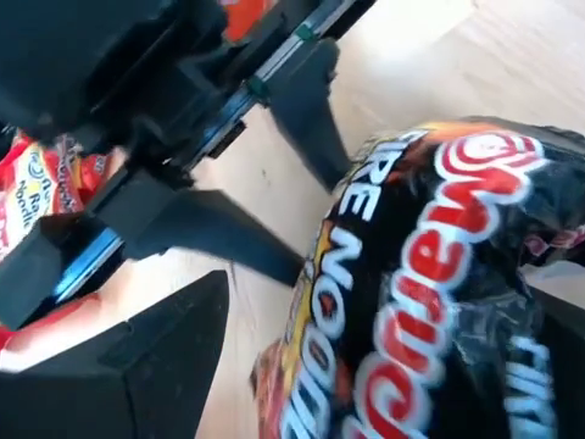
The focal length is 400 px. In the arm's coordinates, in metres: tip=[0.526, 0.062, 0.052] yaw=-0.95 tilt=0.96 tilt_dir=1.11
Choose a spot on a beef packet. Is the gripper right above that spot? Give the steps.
Beef packet: pixel (44, 182)
Spot straight below the gripper: (411, 317)
Gap right in the picture ≈ -0.226 m
Gap up in the picture ≈ 0.107 m
Picture right, in the arm's axes = (cos(yaw), sin(yaw)) = (cos(-0.95), sin(-0.95)) = (0.582, -0.813)
Picture up, in the arm's axes = (-sin(yaw), cos(yaw)) = (0.813, 0.582)
Move = gap right × picture right + gap up × picture up = -0.226 × (0.582, -0.813) + 0.107 × (0.813, 0.582) = (-0.045, 0.246) m
Target = tip + move = (0.526, 0.062) + (-0.045, 0.246) = (0.481, 0.308) m
Length of the move = √((-0.045)² + 0.246²) = 0.250 m
Lined up (within 0.02 m)? 0.250 ≥ 0.02, so no
